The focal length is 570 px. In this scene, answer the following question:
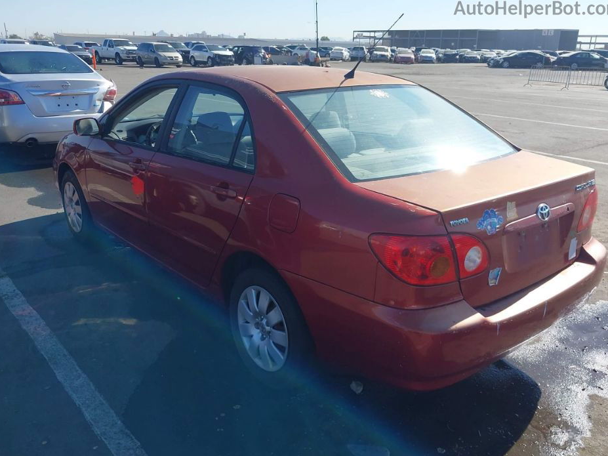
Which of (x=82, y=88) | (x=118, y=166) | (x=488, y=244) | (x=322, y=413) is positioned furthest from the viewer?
(x=82, y=88)

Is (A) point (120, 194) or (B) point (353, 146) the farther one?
(A) point (120, 194)

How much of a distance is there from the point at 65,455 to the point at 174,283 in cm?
196

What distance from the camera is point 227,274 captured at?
349 centimetres

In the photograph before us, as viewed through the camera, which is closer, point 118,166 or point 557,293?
point 557,293

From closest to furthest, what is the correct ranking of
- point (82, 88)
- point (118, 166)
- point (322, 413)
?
point (322, 413) → point (118, 166) → point (82, 88)

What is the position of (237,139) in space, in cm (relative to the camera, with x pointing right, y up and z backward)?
(-40, 53, -341)

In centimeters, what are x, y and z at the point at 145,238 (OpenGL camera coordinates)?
(-119, -8, -429)

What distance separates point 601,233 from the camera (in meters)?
5.94

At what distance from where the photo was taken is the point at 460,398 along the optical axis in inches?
130

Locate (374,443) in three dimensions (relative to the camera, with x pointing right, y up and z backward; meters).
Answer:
(0.36, -1.10, -2.92)

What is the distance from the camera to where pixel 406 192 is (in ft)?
8.96

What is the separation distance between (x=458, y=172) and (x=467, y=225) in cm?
59

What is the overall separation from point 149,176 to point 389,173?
187cm

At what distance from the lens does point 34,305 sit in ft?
14.3

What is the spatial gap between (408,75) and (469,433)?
115ft

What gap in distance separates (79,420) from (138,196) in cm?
172

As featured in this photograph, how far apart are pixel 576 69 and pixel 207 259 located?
49354 mm

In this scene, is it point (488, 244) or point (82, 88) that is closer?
point (488, 244)

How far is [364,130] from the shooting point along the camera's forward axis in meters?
3.42

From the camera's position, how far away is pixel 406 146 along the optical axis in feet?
11.0

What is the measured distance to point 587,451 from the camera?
9.41 ft

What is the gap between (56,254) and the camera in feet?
17.5
